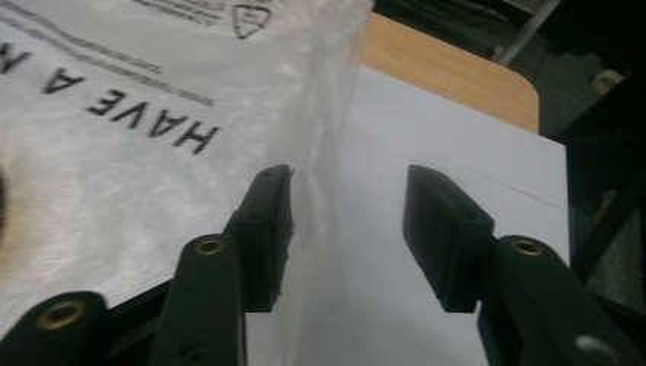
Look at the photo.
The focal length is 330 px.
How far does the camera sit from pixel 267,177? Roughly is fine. 10 cm
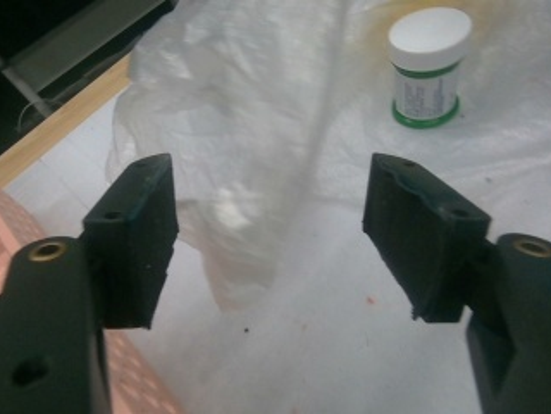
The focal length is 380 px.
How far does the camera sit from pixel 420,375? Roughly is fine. 16 cm
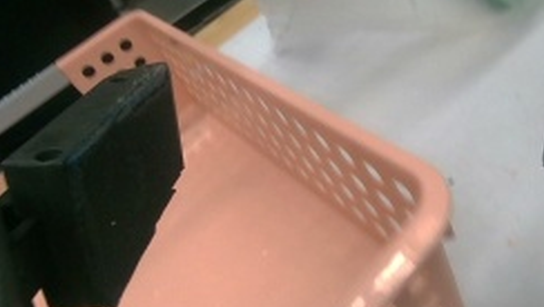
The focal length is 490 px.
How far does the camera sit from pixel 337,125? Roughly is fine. 17 cm
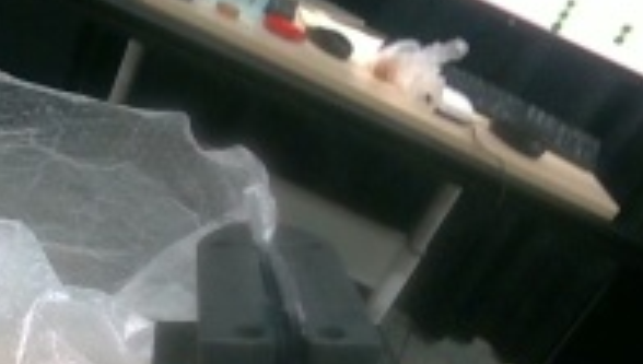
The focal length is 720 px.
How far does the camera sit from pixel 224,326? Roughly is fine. 8 cm
